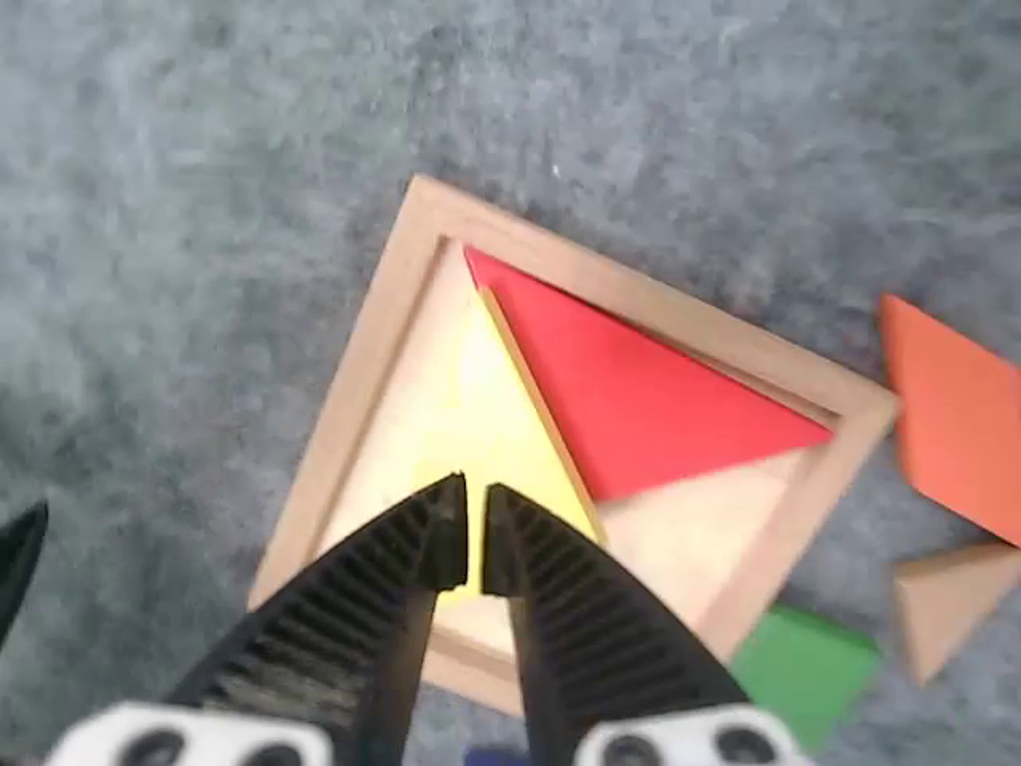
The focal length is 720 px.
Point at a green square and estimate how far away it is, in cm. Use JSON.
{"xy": [806, 671], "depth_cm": 19.1}
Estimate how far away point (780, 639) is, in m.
0.19
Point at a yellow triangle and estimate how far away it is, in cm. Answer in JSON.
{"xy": [463, 399], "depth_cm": 16.6}
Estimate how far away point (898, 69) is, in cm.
15.4
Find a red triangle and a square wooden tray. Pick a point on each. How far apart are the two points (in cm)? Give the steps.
Red triangle: pixel (638, 391), depth ≈ 17.0 cm
Square wooden tray: pixel (354, 383), depth ≈ 17.8 cm
Offset in the image plane ≈ 6.8 cm
Depth offset = 17.8 - 17.0 = 0.8 cm
Straight-line distance = sqrt(offset in the image plane^2 + depth offset^2) = sqrt(6.8^2 + 0.8^2) = 6.8 cm
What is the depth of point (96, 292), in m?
0.18
